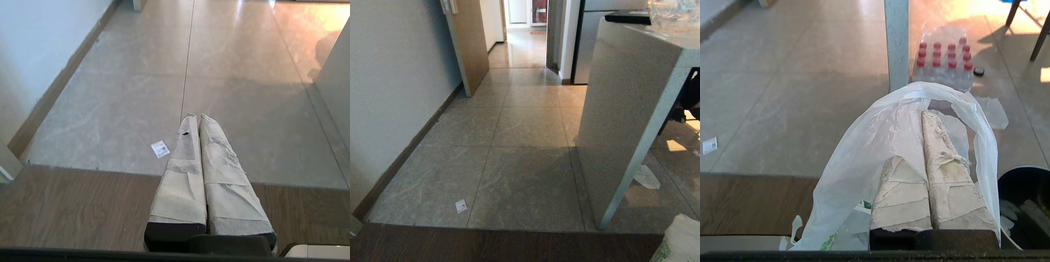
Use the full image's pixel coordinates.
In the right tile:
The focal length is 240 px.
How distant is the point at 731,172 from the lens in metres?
0.893

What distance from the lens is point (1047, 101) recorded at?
101.3 cm

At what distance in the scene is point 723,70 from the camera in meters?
1.348

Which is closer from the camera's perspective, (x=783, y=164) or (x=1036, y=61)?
(x=783, y=164)

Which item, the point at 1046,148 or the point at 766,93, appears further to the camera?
the point at 766,93

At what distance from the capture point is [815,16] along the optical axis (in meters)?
1.742

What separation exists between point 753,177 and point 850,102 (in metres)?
0.483

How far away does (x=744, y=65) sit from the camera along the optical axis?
1369 mm

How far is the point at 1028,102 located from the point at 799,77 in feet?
3.716

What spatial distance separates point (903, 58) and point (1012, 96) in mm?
830

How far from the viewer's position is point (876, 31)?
153.1 cm

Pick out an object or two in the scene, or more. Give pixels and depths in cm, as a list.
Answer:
- single loose dark cap (979, 71): 118.1 cm

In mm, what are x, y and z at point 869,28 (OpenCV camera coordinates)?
(-35, -676, 1561)

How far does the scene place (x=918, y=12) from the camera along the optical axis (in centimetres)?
168.0

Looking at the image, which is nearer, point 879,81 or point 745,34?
point 879,81

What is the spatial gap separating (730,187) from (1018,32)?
5.783 feet

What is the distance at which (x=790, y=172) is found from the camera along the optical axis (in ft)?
2.846

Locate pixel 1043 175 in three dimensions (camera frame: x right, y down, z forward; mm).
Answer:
(361, 97, 467)
